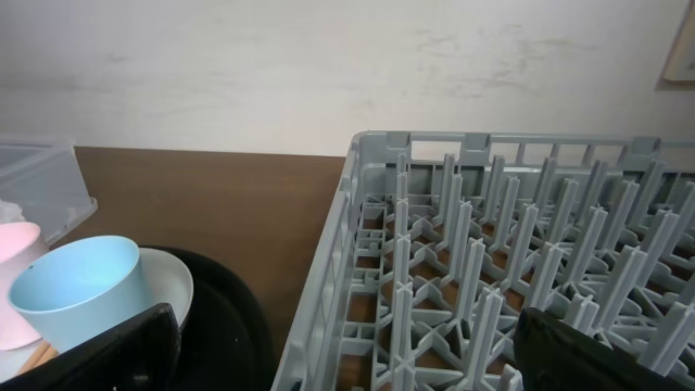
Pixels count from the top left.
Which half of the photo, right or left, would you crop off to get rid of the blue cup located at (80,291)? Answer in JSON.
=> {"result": "left"}
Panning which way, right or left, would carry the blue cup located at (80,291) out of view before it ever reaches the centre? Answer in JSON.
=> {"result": "right"}
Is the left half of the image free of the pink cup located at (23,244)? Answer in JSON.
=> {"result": "no"}
